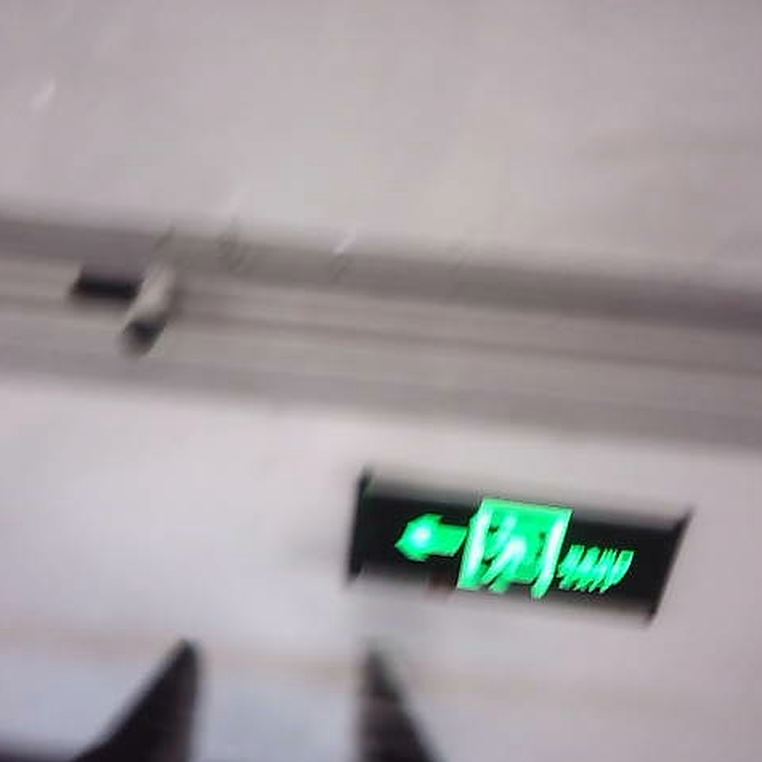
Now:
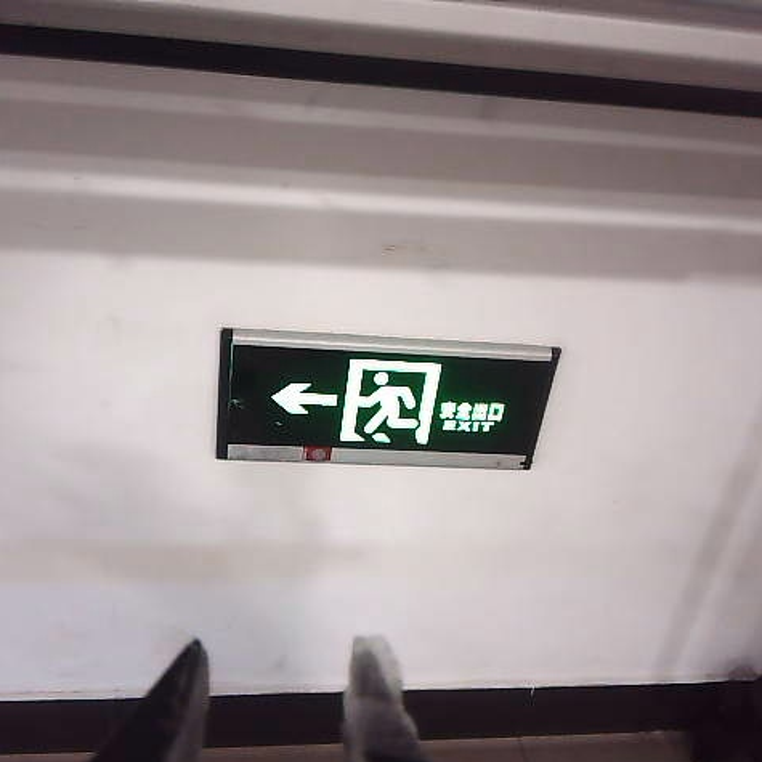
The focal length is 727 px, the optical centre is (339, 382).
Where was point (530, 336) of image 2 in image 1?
[662, 495]
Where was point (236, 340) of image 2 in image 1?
[370, 485]
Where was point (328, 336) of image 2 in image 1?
[459, 481]
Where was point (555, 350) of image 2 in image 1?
[689, 508]
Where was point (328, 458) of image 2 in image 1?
[450, 589]
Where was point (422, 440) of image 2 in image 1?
[545, 584]
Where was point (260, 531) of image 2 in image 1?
[382, 652]
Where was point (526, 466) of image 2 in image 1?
[652, 616]
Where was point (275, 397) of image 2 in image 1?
[403, 532]
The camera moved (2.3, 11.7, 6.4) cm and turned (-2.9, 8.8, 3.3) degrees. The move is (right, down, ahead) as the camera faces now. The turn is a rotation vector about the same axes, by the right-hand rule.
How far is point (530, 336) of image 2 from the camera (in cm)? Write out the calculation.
In image 1: (662, 495)
Lens distortion: small
Corrected for the turn = (662, 495) rotated by (2.9, -8.8, -3.3) degrees = (539, 438)
Shift in y = 438 − 336 = 102 px
Pixels from centre = 438 − 382 = 56 px
Depth = (focal length × move down − pixels from centre × move ahead) / shift = (727 × 11.7 − 56 × 6.4) / 102 = (8505.9 − 358.4) / 102 = 8147.5 / 102 = 79.9 cm
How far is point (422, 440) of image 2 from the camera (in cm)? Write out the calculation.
In image 1: (545, 584)
Lens distortion: small
Corrected for the turn = (545, 584) rotated by (2.9, -8.8, -3.3) degrees = (436, 531)
Shift in y = 531 − 440 = 91 px
Pixels from centre = 531 − 382 = 149 px
Depth = (focal length × move down − pixels from centre × move ahead) / shift = (727 × 11.7 − 149 × 6.4) / 91 = (8505.9 − 953.6) / 91 = 7552.3 / 91 = 83.0 cm
